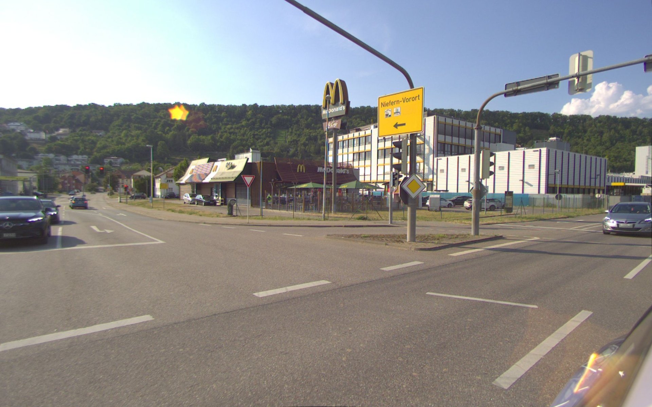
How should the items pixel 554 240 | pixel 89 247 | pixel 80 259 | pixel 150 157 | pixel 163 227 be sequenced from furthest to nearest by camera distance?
pixel 150 157 → pixel 163 227 → pixel 554 240 → pixel 89 247 → pixel 80 259

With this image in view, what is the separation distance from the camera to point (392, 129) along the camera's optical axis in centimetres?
1164

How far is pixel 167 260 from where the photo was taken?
27.1ft

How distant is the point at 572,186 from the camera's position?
193ft

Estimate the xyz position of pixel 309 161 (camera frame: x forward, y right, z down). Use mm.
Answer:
(43734, -1591, -4815)

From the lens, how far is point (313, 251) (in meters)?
9.69

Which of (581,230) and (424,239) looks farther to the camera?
(581,230)

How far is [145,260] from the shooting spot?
824 cm

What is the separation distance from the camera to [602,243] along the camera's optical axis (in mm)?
11582

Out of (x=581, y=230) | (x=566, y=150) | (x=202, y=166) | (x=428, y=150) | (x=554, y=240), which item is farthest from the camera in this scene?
(x=428, y=150)

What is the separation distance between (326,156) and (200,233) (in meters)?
10.1

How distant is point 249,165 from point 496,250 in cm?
3418

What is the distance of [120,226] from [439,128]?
218ft

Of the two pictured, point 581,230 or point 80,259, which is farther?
point 581,230

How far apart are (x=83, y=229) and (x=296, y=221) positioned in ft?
37.0

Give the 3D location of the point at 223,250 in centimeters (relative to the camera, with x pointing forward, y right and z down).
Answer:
(1010, -293, 146)

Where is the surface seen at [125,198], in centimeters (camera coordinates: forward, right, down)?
(6126, -3565, -13)

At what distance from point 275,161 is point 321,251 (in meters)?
31.8

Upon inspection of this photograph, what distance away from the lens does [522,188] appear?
2240 inches

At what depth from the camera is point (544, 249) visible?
402 inches

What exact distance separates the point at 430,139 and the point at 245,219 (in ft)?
193

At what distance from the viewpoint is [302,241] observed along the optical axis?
1210 centimetres

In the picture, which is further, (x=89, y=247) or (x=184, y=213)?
(x=184, y=213)
